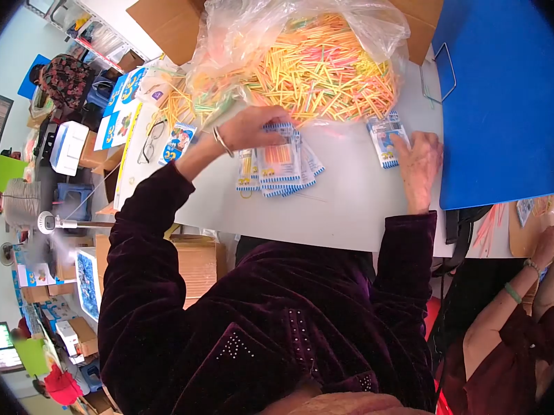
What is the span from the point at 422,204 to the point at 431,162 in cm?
7.0

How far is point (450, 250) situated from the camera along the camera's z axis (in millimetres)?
295

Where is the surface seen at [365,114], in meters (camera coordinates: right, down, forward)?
(0.163, -0.173, 0.344)

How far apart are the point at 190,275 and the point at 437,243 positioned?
0.618 meters

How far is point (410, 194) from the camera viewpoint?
10.71 inches

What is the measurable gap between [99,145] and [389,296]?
4.552 feet

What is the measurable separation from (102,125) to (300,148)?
120.5cm

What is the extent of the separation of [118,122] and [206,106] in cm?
83.7

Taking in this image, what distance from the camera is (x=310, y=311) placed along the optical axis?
238 millimetres

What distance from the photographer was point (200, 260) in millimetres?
588

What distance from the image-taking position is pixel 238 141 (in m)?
0.278

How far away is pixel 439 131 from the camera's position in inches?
12.51

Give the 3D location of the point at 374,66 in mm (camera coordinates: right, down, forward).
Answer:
(188, -272, 310)

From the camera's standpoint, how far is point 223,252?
1047mm

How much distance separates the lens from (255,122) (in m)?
0.283

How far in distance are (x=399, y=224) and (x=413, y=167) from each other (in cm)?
9.8

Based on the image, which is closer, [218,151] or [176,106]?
[218,151]

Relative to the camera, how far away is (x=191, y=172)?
285mm

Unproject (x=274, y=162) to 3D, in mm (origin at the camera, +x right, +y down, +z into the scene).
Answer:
(-5, -74, 343)
